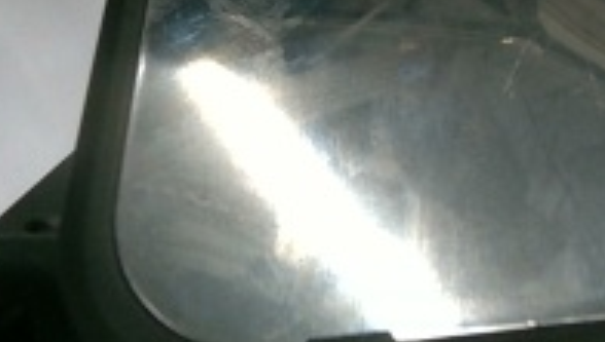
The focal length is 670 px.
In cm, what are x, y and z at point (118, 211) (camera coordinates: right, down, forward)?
(-1.8, 0.4, 7.1)

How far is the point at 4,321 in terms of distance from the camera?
0.246 ft

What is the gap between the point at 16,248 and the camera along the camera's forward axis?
0.240 ft

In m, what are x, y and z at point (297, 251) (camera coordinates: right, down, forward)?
(0.000, 0.008, 0.068)

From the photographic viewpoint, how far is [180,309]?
65 mm

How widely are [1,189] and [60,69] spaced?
1.47 inches

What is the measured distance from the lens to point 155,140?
7.7 cm

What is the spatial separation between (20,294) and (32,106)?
13.2cm

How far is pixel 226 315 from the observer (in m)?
0.065

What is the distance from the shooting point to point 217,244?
0.227 feet

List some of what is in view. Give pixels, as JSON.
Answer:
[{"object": "mirror", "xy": [529, 66]}]

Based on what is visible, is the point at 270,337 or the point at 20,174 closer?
the point at 270,337

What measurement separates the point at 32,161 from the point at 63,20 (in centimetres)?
4.8

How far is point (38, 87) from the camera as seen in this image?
0.198m

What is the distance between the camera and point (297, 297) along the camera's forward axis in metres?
0.065
